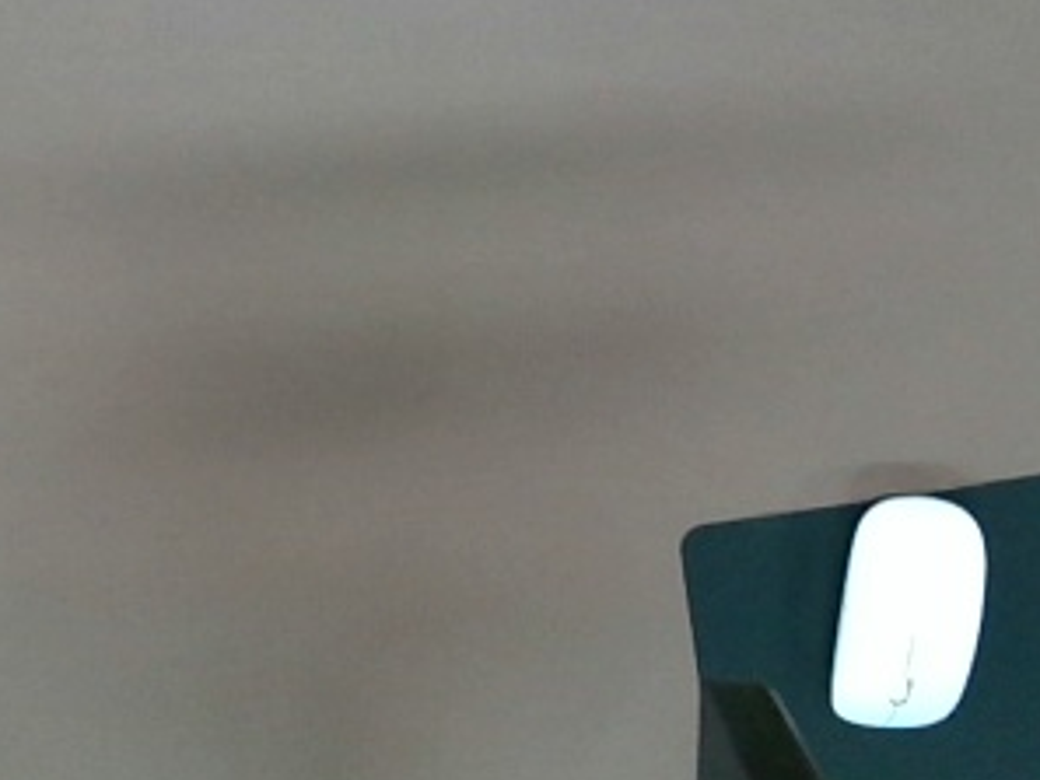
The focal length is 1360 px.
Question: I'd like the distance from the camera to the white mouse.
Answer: The white mouse has a depth from the camera of 58.1 cm.

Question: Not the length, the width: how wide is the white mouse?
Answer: A gripper closing on the white mouse needs an opening of about 5.8 cm.

